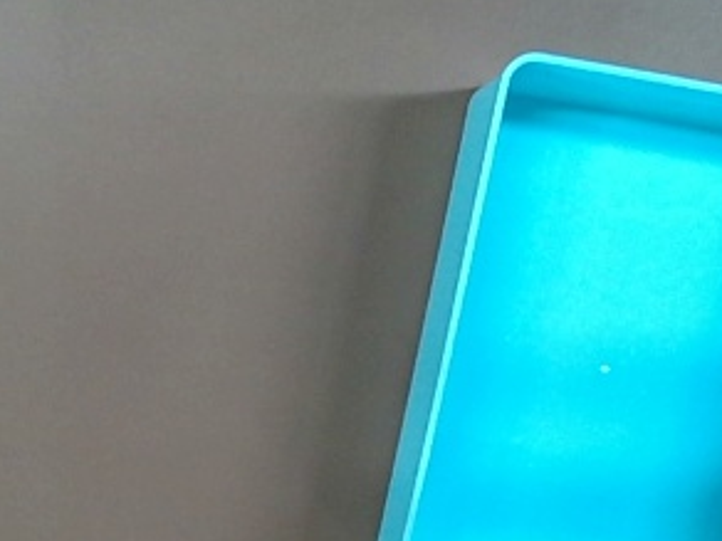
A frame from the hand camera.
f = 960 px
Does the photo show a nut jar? no
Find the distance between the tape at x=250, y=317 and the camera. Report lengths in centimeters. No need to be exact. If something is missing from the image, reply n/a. n/a
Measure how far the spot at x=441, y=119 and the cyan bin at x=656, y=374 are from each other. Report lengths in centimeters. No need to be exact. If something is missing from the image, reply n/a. As the crow flies, the spot at x=441, y=119 to the cyan bin at x=656, y=374 is 20 cm.
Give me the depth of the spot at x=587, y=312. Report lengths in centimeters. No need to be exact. Looking through the camera, the spot at x=587, y=312 is about 57 cm away.
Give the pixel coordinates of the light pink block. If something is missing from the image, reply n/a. n/a
